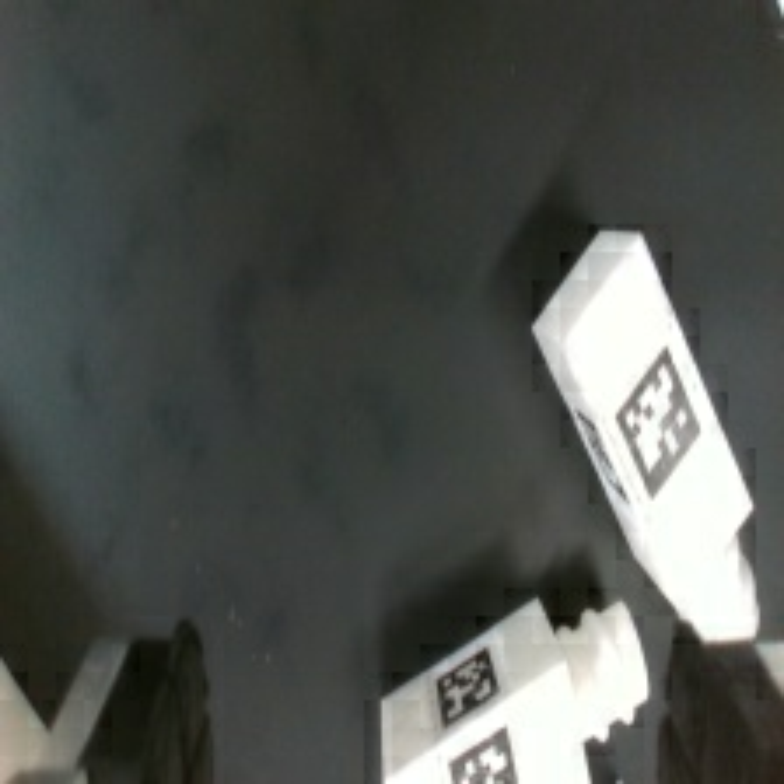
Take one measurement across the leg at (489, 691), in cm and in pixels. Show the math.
Physical size ≈ 8.7 cm
Edge pixels: (393, 691), (645, 691)
Size in pixels = 645 − 393 = 252 px
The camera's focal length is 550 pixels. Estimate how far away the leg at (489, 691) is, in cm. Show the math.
Distance from the camera = focal length × physical size / size in pixels = 550 × 8.7 / 252 = 19.0 cm
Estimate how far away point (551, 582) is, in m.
0.21
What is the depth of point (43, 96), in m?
0.18
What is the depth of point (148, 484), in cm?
19.6
